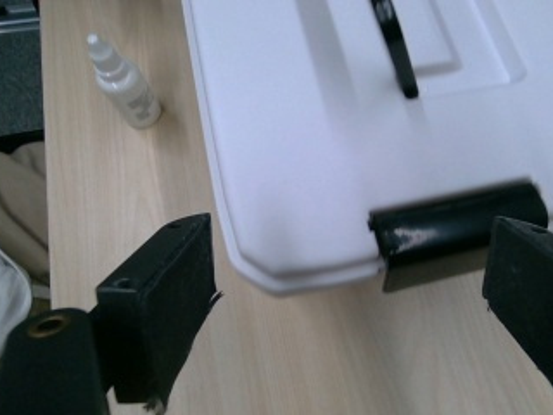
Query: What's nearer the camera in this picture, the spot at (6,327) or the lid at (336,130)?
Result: Closer: the lid at (336,130)
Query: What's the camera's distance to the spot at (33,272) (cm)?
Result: Maybe 39 cm.
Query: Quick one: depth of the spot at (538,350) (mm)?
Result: Maybe 75 mm.
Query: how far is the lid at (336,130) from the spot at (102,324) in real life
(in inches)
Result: Around 4 in.
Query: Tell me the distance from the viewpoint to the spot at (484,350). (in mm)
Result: 256 mm from the camera.
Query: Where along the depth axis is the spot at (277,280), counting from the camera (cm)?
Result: Around 14 cm.
